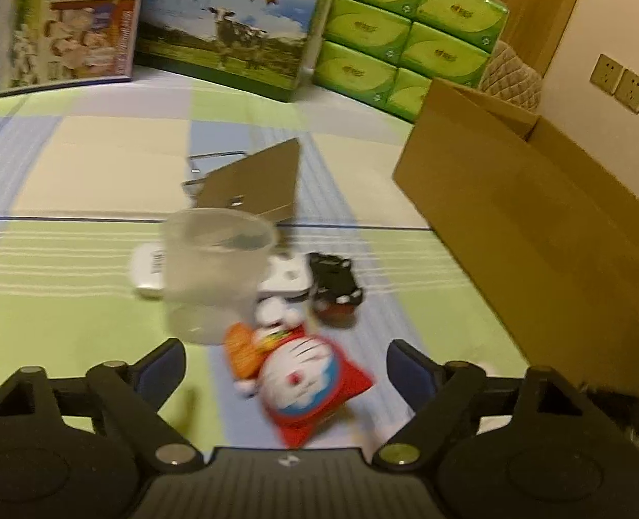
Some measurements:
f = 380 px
farther from camera (the spot at <474, 0> vs the spot at <396, 80>) = The spot at <396, 80>
lens-to-spot at <22, 312> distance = 17.0 centimeters
the spot at <117, 269> z-depth = 21.8 centimeters
camera-nearest of the spot at <501, 390> and the spot at <483, 0> = The spot at <501, 390>
the spot at <512, 251> camera depth = 28.2 centimeters
